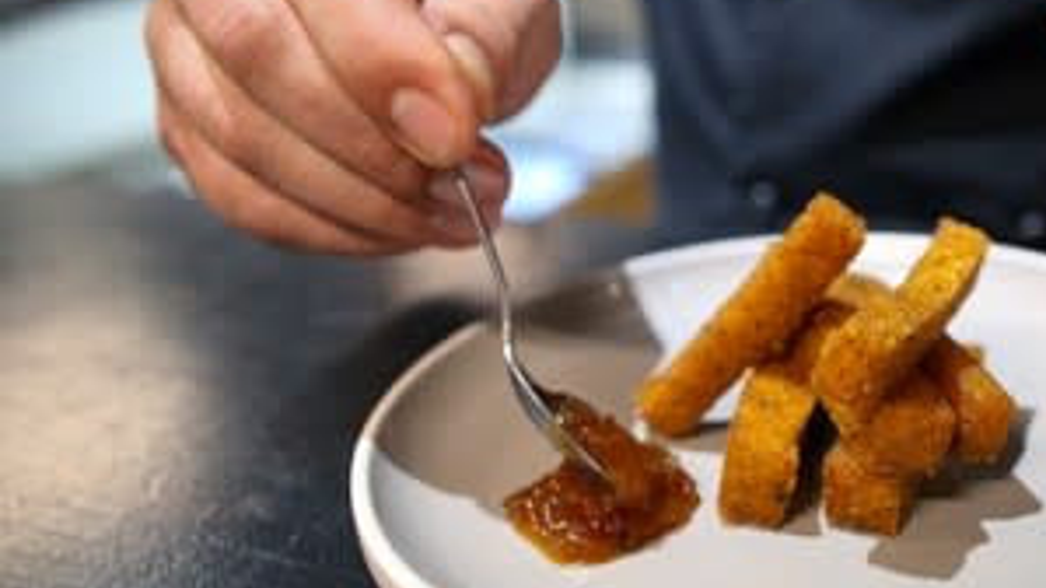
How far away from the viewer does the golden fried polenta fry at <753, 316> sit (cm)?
roughly 49.9 centimetres
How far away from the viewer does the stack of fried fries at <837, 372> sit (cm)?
roughly 46.4 centimetres
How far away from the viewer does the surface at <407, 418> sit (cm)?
roughly 50.5 centimetres
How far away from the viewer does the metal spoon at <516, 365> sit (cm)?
roughly 51.4 centimetres
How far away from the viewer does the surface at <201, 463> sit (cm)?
roughly 53.7 centimetres
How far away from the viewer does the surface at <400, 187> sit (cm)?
roughly 52.9 centimetres
